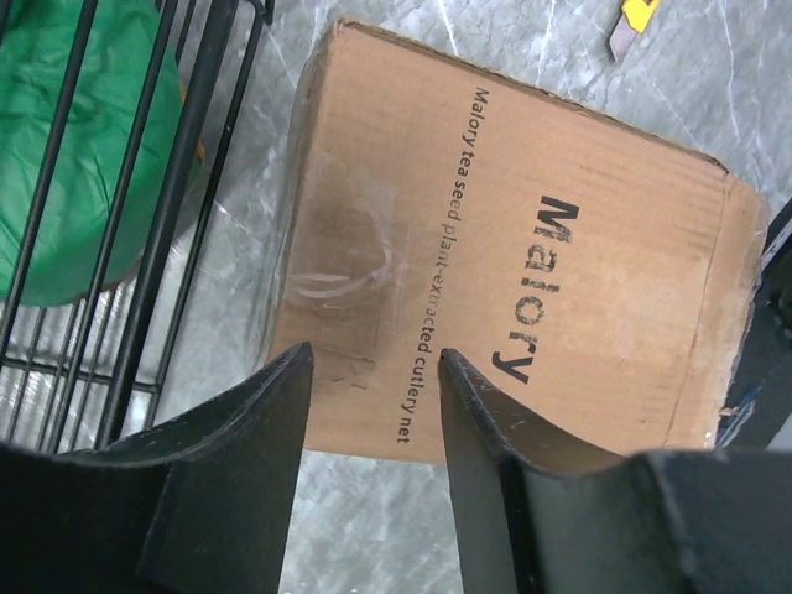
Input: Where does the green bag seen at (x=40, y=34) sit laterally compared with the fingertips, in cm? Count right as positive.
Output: -8.9
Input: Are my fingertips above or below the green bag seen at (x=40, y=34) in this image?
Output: Below
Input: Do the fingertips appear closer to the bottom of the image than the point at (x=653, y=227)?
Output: Yes
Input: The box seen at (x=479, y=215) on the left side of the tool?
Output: No
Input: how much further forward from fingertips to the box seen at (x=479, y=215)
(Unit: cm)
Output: 7.7
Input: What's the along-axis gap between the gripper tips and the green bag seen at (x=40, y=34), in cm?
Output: 5.4
